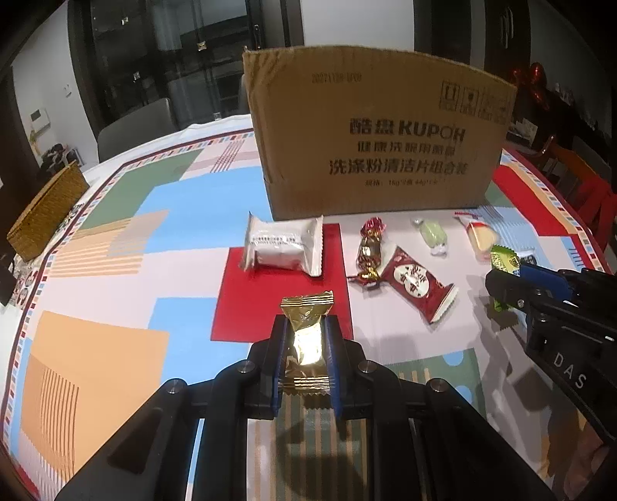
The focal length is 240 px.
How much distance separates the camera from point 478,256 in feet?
0.56

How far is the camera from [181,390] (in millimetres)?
60

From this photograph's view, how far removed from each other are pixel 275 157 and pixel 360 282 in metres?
0.11

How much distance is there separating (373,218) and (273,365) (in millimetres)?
142

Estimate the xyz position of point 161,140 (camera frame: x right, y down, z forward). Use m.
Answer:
(-0.395, -0.335, 0.502)

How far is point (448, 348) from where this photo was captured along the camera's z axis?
0.13 meters

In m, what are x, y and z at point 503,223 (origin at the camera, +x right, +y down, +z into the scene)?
(0.220, -0.043, 0.193)

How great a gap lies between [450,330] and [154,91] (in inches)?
71.91

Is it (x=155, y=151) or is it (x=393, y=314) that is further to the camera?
(x=155, y=151)

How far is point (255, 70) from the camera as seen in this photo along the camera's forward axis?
10.8 cm

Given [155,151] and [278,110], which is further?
[155,151]

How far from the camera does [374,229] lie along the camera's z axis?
18.0 centimetres

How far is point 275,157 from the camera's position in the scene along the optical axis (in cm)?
16.0

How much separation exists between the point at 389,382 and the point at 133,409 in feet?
0.55

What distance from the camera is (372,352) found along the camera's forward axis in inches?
5.27

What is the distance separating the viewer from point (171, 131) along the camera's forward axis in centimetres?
59.0

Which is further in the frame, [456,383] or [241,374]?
[456,383]

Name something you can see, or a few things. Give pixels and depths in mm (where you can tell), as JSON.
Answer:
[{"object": "gold foil snack", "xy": [307, 341], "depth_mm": 113}, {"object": "tall cardboard box", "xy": [380, 131], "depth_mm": 146}, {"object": "woven basket", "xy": [48, 210]}, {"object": "dark red packet", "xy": [418, 283], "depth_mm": 141}, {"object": "red-gold twisted candy", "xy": [368, 251], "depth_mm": 163}, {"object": "white packet", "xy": [284, 247], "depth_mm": 164}]
